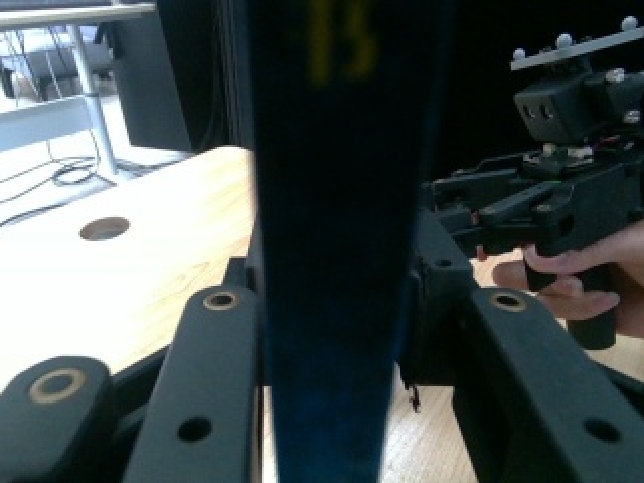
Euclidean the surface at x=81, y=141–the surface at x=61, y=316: 90.3 inches.
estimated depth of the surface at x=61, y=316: 13.2 inches.
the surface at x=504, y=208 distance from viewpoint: 7.7 inches.
